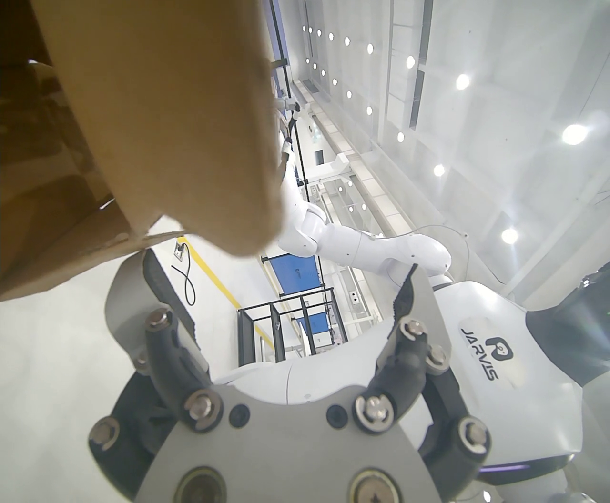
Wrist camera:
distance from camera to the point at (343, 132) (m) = 6.428
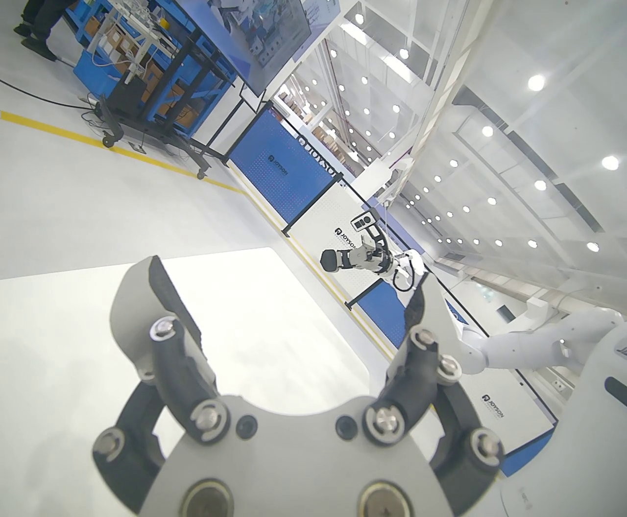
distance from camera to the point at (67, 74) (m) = 1.867
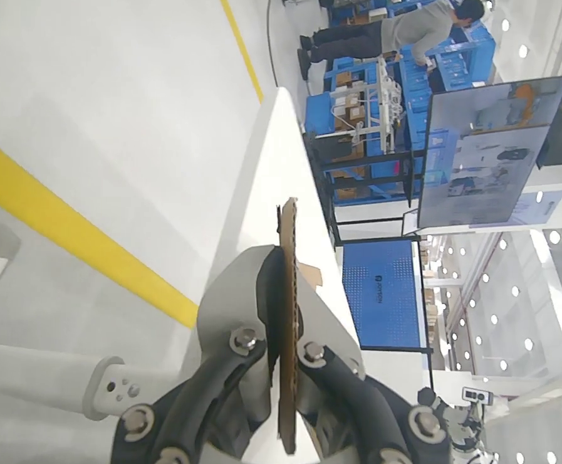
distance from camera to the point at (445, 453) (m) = 0.058
